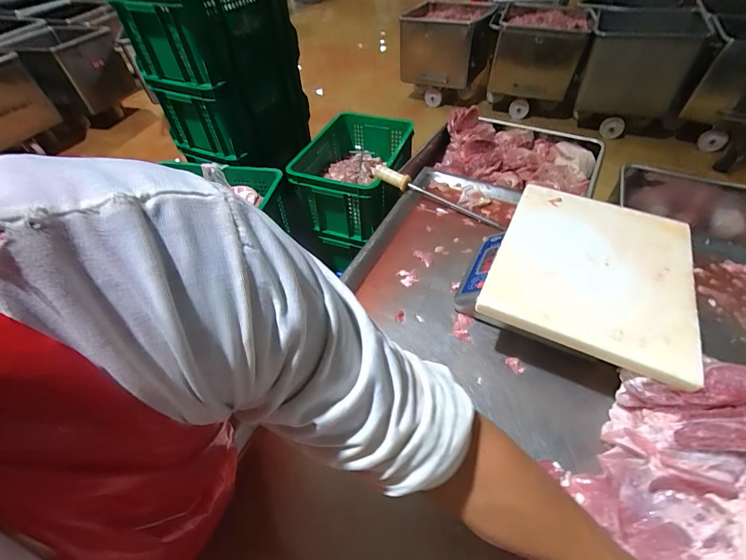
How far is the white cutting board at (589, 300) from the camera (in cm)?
59.5
